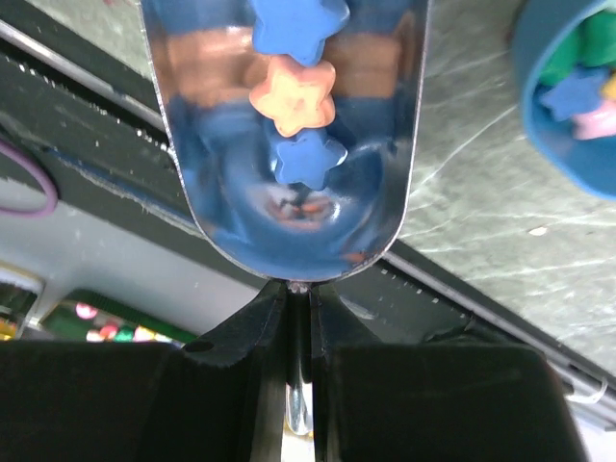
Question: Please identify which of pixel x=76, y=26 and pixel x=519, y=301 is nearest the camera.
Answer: That would be pixel x=76, y=26.

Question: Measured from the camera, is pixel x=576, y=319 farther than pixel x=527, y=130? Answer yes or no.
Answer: Yes.

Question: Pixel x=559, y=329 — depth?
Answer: The camera is 34.1 cm from pixel x=559, y=329.

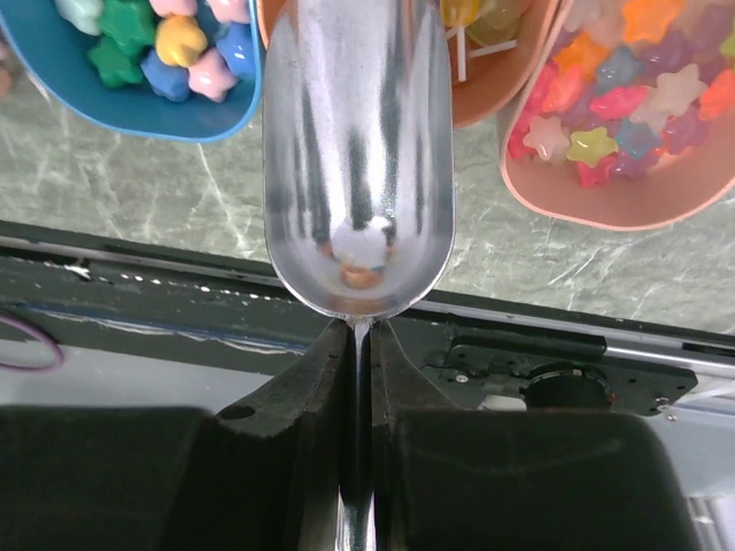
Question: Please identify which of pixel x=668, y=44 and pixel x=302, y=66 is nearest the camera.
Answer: That would be pixel x=302, y=66.

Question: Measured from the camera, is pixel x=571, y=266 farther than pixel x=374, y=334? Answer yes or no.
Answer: Yes.

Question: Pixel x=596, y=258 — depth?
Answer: The camera is 28.5 cm from pixel x=596, y=258.

